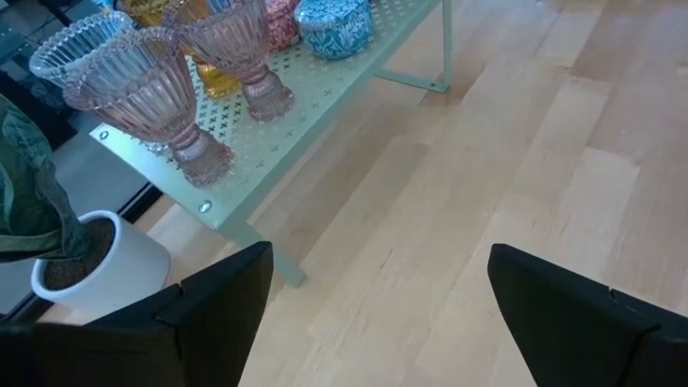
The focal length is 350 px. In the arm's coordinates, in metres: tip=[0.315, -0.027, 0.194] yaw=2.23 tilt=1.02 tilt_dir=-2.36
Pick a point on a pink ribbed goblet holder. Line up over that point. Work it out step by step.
Pink ribbed goblet holder: at (130, 85)
Going straight down, the gripper lands at: (414, 380)
Gap right in the image ≈ -0.126 m
Gap up in the image ≈ 0.107 m
Image right, in the arm's axes = (cos(yaw), sin(yaw)) = (cos(2.23), sin(2.23)) = (-0.612, 0.790)
Image up, in the arm's axes = (-sin(yaw), cos(yaw)) = (-0.790, -0.612)
Move = gap right × image right + gap up × image up = -0.126 × (-0.612, 0.790) + 0.107 × (-0.790, -0.612) = (-0.007, -0.165) m
Target = tip + move = (0.315, -0.027) + (-0.007, -0.165) = (0.308, -0.192) m
Distance to move = √((-0.007)² + (-0.165)²) = 0.165 m
Lined up before moving (within 0.02 m)? 0.165 ≥ 0.02, so no
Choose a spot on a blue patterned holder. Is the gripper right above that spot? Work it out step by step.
Blue patterned holder: at (333, 20)
Going straight down, the gripper lands at: (414, 380)
Gap right in the image ≈ -0.027 m
Gap up in the image ≈ 0.220 m
Image right, in the arm's axes = (cos(yaw), sin(yaw)) = (cos(2.23), sin(2.23)) = (-0.612, 0.790)
Image up, in the arm's axes = (-sin(yaw), cos(yaw)) = (-0.790, -0.612)
Move = gap right × image right + gap up × image up = -0.027 × (-0.612, 0.790) + 0.220 × (-0.790, -0.612) = (-0.157, -0.156) m
Target = tip + move = (0.315, -0.027) + (-0.157, -0.156) = (0.158, -0.183) m
Distance to move = √((-0.157)² + (-0.156)²) = 0.221 m
Lined up (within 0.02 m)? 0.221 ≥ 0.02, so no
